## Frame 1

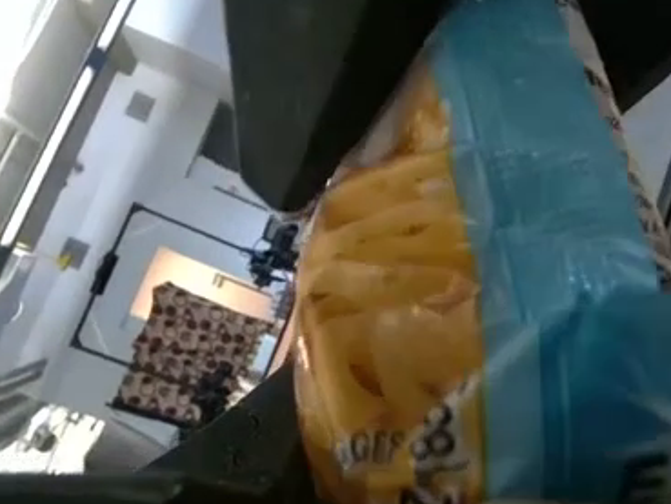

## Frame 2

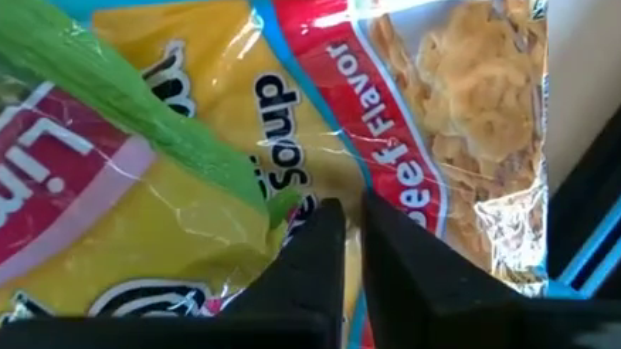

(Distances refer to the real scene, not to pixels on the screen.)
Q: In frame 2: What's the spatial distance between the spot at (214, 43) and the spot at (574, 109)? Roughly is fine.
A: That's roughly 12cm.
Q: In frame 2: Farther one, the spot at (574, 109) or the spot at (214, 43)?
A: The spot at (574, 109) is the farther one.
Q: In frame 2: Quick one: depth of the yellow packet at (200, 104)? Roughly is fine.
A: It's roughly 10cm from the lens.
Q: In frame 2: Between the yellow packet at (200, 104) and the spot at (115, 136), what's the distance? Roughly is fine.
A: 2cm or so.
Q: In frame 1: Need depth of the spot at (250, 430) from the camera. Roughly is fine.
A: The depth is 7cm.
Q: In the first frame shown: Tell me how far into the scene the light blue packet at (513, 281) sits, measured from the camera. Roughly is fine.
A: The camera is 6cm from the light blue packet at (513, 281).
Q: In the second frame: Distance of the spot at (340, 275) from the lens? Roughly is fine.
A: 7cm.
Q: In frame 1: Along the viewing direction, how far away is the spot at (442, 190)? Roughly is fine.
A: Its depth is about 6cm.
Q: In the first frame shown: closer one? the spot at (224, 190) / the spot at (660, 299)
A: The closer one is the spot at (660, 299).
